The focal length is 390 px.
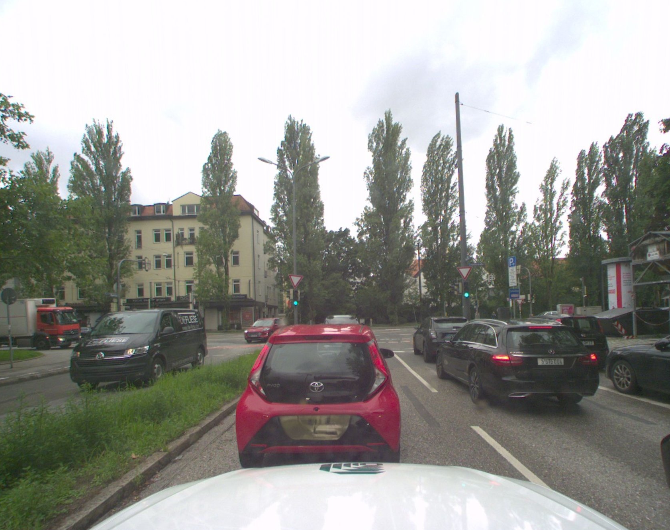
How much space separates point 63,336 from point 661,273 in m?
35.4

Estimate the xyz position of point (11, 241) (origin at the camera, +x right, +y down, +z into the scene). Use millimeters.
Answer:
(-10912, -716, 13580)

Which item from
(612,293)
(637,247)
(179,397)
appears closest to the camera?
(179,397)

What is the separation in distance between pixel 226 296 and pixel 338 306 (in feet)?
54.9

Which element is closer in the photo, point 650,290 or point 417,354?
point 417,354

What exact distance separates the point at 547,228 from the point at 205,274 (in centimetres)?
5004

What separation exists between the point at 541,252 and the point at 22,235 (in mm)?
63039

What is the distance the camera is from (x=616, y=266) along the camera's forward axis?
23.0 metres

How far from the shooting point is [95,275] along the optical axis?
17.1 meters

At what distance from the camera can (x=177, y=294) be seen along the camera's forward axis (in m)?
60.6

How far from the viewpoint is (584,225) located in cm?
5841

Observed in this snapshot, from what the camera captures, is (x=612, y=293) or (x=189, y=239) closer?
(x=612, y=293)

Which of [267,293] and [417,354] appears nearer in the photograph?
[417,354]

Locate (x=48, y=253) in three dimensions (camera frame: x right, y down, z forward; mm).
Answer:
(-10182, -317, 14221)

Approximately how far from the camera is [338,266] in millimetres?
67912

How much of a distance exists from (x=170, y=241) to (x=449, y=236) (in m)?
43.9

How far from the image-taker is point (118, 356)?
9.21 metres

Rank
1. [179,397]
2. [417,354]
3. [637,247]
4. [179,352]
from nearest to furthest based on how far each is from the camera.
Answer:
[179,397] < [179,352] < [417,354] < [637,247]

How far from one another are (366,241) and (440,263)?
15.8 metres

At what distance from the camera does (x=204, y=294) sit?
50.3 m

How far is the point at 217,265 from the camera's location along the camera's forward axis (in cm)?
5421

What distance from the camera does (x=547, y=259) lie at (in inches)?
2287

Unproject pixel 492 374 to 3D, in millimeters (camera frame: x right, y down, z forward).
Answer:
(2473, 1684, 5802)
